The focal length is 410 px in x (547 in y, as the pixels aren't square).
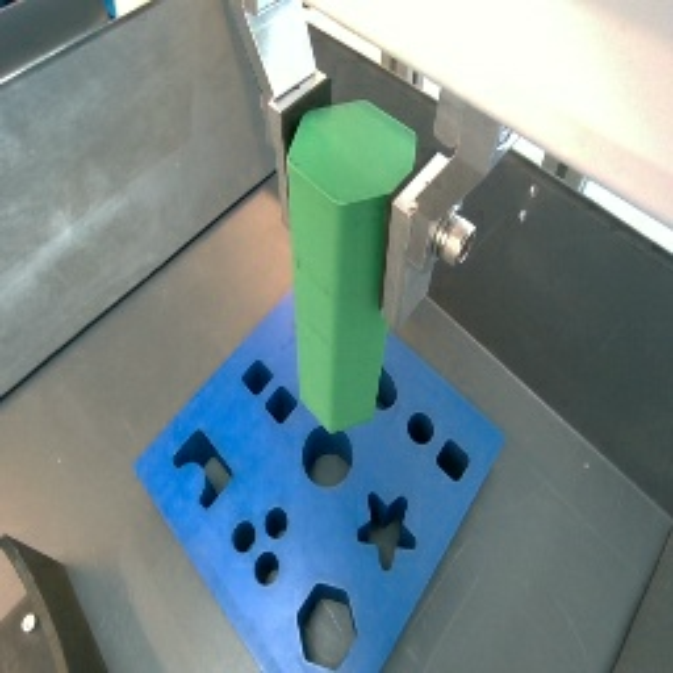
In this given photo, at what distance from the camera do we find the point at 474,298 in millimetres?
432

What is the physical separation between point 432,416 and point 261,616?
0.602 ft

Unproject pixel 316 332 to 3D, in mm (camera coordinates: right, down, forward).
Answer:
(-4, -1, 147)

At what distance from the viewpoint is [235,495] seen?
0.338 metres

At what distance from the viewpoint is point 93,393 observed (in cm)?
44.3

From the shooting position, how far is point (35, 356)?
0.458 meters

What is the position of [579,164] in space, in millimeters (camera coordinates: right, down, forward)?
(39, -20, 64)

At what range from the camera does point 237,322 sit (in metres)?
0.477

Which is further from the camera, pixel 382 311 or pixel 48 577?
pixel 48 577

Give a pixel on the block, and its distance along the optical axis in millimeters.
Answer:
(277, 479), 342 millimeters

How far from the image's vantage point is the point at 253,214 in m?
0.554

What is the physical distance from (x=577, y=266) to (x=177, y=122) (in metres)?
0.446

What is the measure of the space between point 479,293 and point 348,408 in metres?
0.297

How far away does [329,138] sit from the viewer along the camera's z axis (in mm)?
123

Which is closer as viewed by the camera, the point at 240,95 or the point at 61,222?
the point at 61,222

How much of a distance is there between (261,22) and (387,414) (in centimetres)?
28.1

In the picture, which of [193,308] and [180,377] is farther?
[193,308]

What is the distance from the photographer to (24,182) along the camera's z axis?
0.406 m
